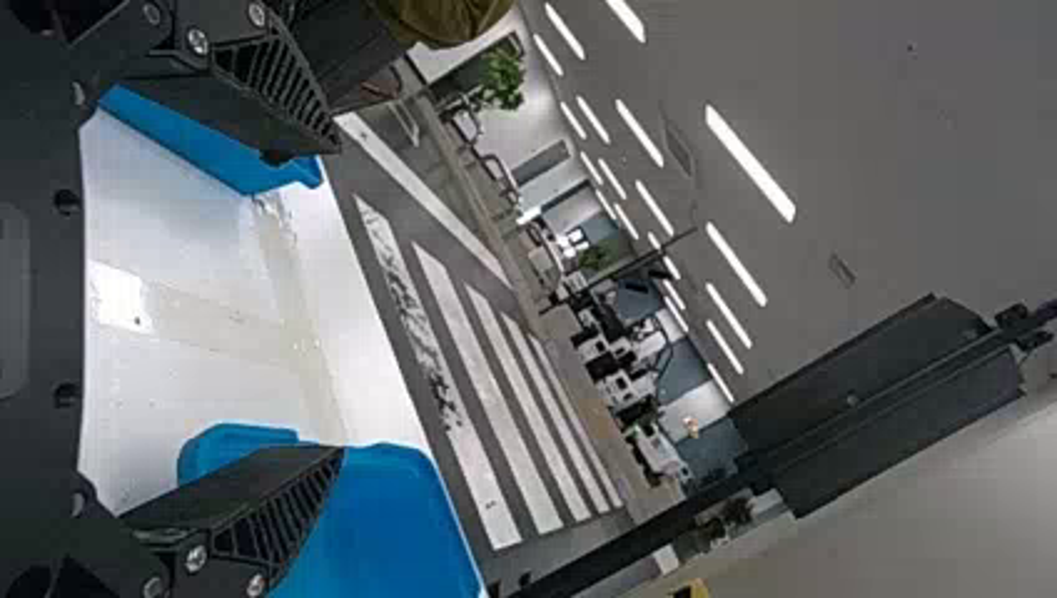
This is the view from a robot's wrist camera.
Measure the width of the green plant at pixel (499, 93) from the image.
Best guess: 59.3 cm.

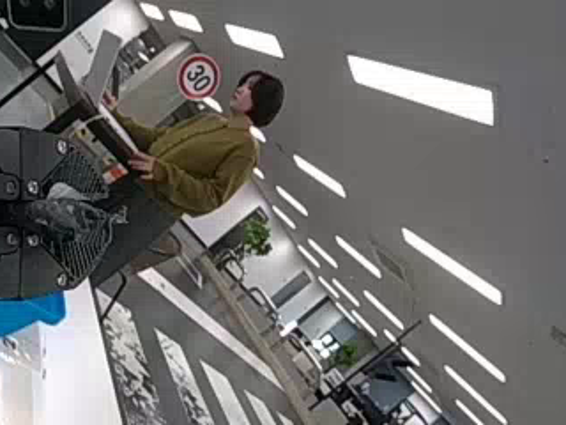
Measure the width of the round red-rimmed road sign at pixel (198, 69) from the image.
Best guess: 41.8 cm.

